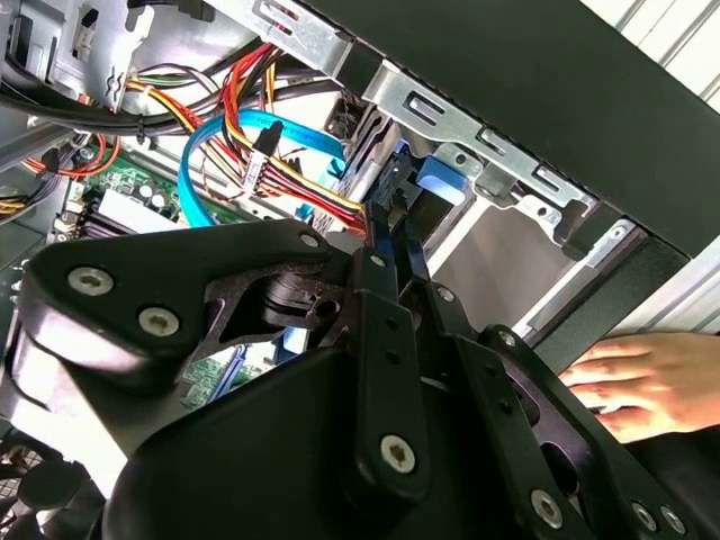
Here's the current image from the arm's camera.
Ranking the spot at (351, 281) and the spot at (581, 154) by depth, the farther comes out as the spot at (581, 154).
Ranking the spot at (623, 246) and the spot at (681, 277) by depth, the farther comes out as the spot at (681, 277).
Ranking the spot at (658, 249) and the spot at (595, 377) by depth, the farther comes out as the spot at (595, 377).
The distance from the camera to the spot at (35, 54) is 217 mm.
